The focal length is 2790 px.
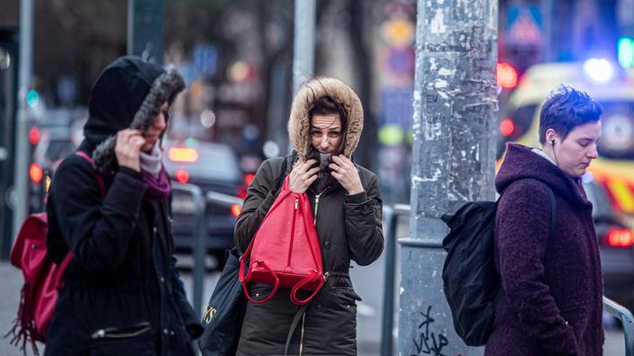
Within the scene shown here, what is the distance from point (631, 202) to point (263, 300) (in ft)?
86.3

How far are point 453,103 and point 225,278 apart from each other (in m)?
1.38

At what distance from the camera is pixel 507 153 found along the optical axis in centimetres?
952

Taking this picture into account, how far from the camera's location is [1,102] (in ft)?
106

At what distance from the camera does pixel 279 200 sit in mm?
10266

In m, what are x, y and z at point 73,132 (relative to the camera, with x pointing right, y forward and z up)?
(-3.57, 40.95, 0.66)

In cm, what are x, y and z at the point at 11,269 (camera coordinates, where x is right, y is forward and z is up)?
(-324, 2949, -97)

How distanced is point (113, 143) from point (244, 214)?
5.99 feet

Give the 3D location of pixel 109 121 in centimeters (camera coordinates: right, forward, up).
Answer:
(-66, 888, 18)

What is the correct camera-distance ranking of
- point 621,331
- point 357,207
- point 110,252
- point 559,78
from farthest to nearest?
point 559,78 > point 621,331 > point 357,207 > point 110,252

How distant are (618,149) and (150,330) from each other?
2877 centimetres

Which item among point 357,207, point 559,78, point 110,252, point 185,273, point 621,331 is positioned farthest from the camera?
point 559,78

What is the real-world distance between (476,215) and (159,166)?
3.94ft

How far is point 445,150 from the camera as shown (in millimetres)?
11367

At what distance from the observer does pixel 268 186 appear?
10578mm

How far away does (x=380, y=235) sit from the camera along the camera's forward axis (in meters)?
10.3

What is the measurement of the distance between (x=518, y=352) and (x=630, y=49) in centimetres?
2839

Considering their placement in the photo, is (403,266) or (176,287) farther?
(403,266)

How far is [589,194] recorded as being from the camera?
25.8 metres

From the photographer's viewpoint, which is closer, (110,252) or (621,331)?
(110,252)

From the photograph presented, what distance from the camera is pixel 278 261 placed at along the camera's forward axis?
10132mm

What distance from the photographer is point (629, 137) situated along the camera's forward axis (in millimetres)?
37306
